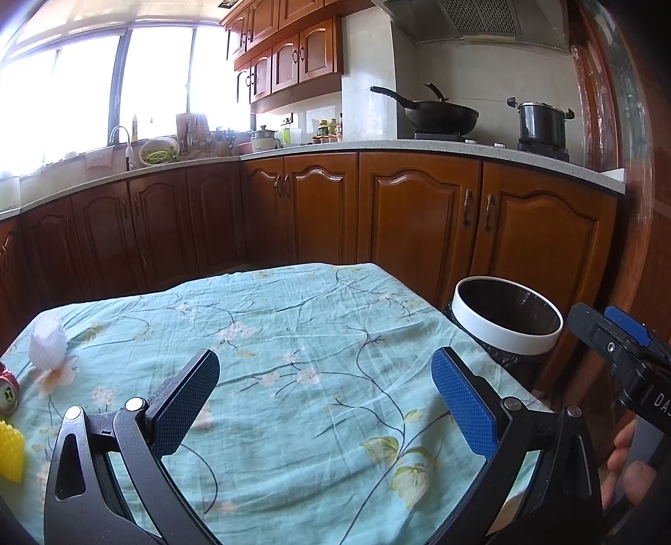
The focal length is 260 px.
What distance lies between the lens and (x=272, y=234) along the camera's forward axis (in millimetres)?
1428

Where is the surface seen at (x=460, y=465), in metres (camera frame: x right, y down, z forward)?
(0.114, 0.157, 0.148)

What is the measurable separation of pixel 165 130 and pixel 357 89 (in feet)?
4.69

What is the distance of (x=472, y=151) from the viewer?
58.2 centimetres

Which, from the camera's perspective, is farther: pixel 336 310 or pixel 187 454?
pixel 336 310

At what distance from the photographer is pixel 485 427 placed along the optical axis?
0.186 ft

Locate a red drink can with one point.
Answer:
[7,388]

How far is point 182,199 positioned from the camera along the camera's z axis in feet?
4.22

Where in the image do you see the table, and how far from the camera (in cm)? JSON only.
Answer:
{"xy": [294, 319], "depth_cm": 36.9}

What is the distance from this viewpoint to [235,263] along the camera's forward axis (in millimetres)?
1664

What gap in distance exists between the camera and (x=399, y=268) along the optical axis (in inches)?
36.33

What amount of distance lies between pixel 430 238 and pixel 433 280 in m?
0.15

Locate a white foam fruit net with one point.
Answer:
(47, 342)

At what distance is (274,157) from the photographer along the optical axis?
122.9 cm

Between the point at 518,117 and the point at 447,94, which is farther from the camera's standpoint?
the point at 447,94

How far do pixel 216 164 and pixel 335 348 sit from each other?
145.9 centimetres

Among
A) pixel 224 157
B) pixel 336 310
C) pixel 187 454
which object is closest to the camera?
pixel 187 454

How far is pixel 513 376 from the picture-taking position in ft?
0.82

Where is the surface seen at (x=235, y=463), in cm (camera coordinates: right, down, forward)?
(-7.1, 15.4, 16.1)

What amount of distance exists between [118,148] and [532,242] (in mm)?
2284
